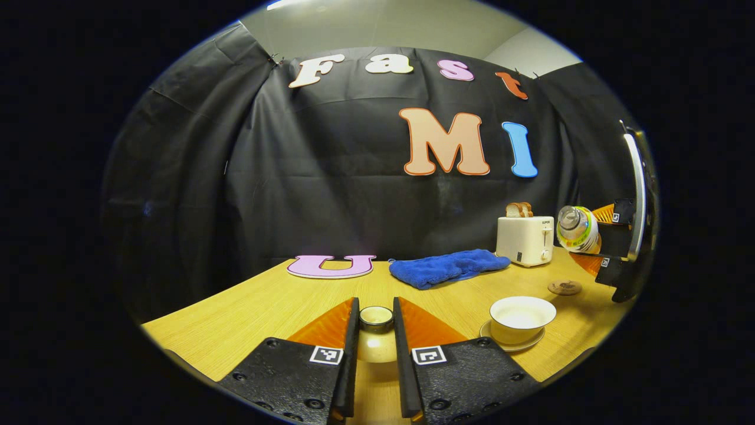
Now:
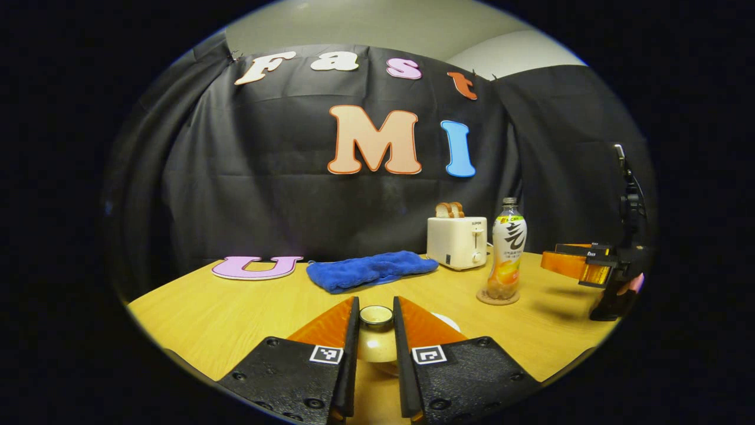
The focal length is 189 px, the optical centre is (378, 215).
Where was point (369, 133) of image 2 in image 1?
[440, 135]
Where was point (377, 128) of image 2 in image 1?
[446, 131]
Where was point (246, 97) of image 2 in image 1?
[307, 100]
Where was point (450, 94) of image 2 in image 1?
[504, 95]
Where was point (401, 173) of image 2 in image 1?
[472, 174]
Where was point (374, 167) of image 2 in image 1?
[447, 169]
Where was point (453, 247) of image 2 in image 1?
[524, 245]
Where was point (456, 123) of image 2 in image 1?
[515, 124]
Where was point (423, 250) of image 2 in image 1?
[493, 248]
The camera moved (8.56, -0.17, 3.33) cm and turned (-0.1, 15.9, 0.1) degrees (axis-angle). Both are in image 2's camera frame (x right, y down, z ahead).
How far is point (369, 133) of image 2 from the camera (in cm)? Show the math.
Match in image 1: (440, 135)
Lens distortion: too large to triangulate
Estimated depth ≈ 65.1 cm
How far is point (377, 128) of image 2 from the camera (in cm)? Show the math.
Match in image 1: (446, 131)
Lens distortion: too large to triangulate
Estimated depth ≈ 66.3 cm
